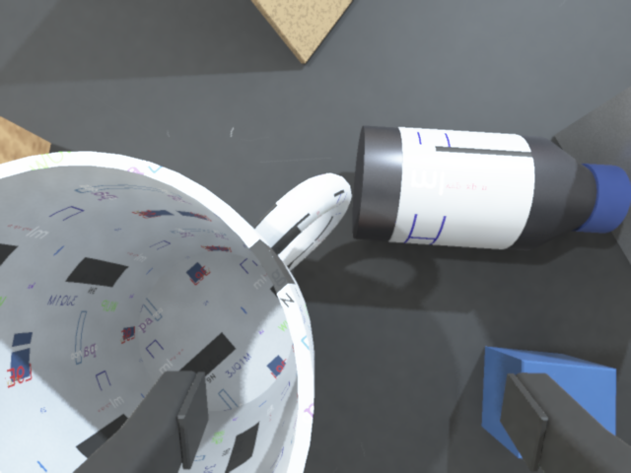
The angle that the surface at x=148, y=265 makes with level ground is 81 deg.
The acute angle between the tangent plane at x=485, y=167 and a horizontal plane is 8 deg.
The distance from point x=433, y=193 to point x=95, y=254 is 12.8 cm.
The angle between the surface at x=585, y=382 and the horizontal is 0 deg.
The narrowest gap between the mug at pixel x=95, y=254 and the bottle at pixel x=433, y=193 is 0.8 cm.
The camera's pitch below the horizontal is 83 deg.
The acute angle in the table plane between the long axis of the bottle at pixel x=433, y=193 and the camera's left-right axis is 4 deg.
